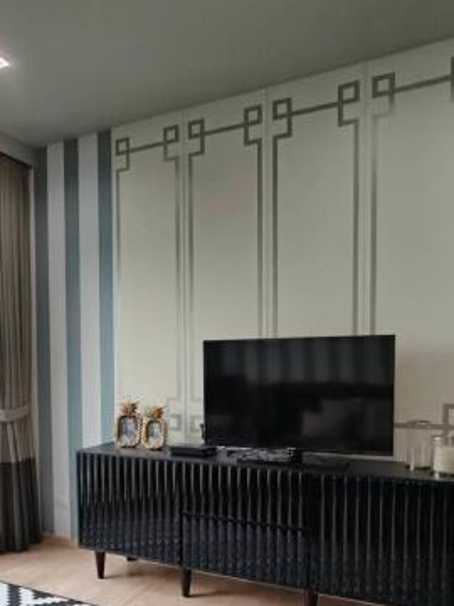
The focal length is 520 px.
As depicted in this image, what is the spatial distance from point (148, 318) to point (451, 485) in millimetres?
1910

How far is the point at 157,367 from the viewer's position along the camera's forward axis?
3215 mm

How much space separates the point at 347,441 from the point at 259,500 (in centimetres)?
51

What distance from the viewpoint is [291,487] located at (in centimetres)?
243

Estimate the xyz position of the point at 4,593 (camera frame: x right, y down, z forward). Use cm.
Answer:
(-120, 156, 251)

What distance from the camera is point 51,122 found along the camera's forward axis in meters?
3.39

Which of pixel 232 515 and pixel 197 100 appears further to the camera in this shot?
pixel 197 100

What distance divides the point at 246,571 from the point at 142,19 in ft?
8.53

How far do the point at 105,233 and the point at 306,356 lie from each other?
1.61m

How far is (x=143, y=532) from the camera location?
2.68 meters

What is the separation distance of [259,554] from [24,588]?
4.37ft

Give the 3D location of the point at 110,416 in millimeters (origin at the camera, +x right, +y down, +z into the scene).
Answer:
(-776, 759, 3329)

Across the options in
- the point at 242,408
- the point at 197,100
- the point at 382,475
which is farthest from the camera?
the point at 197,100

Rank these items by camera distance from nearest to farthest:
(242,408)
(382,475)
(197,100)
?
(382,475) < (242,408) < (197,100)

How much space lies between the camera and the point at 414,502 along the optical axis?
87.6 inches

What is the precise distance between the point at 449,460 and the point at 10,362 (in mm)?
2657

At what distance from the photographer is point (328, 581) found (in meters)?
2.32

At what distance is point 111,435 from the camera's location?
131 inches

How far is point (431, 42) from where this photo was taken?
2821mm

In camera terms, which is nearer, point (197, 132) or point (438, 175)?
point (438, 175)

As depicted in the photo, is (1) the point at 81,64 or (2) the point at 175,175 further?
(2) the point at 175,175

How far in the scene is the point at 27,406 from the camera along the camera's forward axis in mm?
3476

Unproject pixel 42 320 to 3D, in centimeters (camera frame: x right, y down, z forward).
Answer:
(-131, 14, 362)
